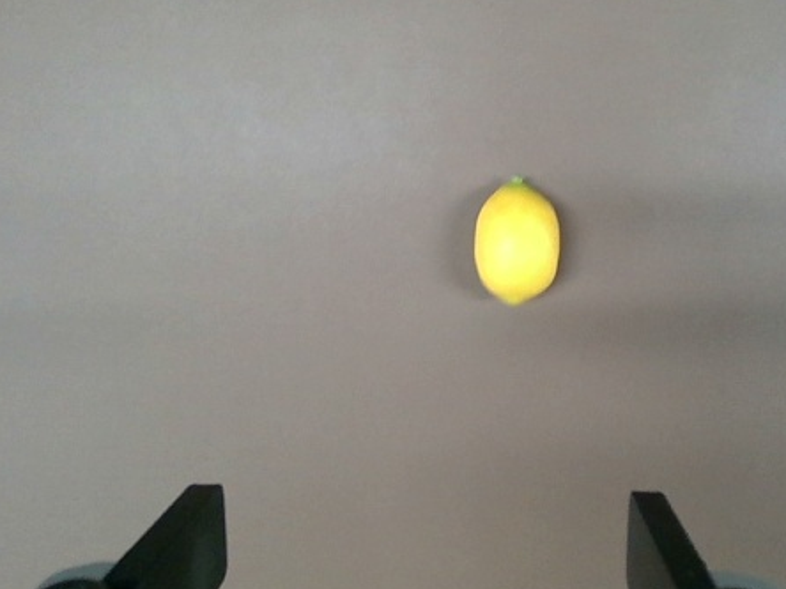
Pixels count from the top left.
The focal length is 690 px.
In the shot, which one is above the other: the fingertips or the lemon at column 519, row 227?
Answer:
the lemon at column 519, row 227
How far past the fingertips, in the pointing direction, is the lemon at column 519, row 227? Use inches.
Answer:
13.0in
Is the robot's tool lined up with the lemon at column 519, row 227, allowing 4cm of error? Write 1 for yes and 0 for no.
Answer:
0
